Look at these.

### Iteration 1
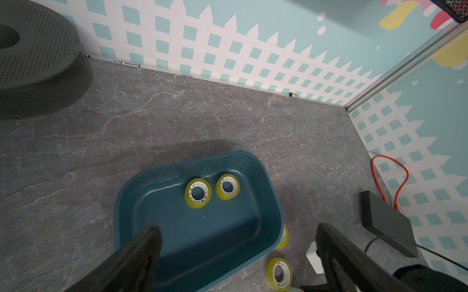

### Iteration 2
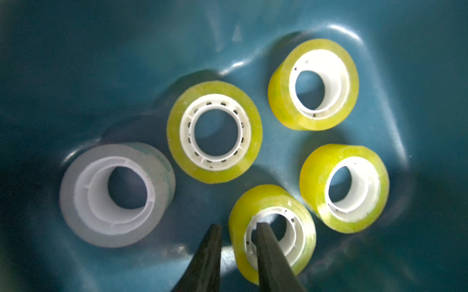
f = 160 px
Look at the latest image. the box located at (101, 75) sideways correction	Left: 2.6 in
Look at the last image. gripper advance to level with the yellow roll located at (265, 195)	0.3 in
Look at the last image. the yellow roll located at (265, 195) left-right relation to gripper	Right
